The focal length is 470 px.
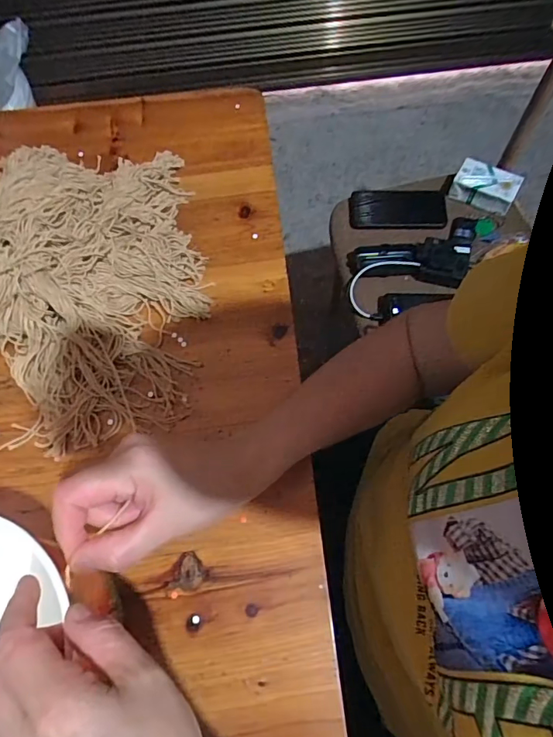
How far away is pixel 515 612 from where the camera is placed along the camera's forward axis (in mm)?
247

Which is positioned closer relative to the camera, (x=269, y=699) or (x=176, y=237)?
(x=269, y=699)

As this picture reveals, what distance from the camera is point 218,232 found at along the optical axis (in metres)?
0.497

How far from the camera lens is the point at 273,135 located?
1.460 m

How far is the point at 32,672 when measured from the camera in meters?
0.199

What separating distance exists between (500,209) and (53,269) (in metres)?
0.741

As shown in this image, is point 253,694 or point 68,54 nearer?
point 253,694

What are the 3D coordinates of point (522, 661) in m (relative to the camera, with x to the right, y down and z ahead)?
(0.121, 0.144, 0.230)

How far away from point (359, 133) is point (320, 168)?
0.185m

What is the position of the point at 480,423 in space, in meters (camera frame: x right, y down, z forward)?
(0.123, 0.033, 0.280)

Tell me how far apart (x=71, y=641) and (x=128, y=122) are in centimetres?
53.9

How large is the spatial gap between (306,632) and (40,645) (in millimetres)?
216

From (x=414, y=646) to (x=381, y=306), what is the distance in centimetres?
55.3

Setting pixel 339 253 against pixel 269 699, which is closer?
pixel 269 699

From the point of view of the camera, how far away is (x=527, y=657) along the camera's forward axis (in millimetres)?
231

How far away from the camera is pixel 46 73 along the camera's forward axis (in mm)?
1446

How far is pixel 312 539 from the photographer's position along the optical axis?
38.5cm

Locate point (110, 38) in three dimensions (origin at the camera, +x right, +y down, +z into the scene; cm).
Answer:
(-49.6, -98.7, 139.4)

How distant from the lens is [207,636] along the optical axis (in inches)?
14.26

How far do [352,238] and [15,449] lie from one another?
63.9cm

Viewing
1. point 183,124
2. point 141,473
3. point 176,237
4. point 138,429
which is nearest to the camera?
point 141,473

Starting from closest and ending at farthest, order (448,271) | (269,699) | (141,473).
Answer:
(141,473), (269,699), (448,271)

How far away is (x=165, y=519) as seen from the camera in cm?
27.3
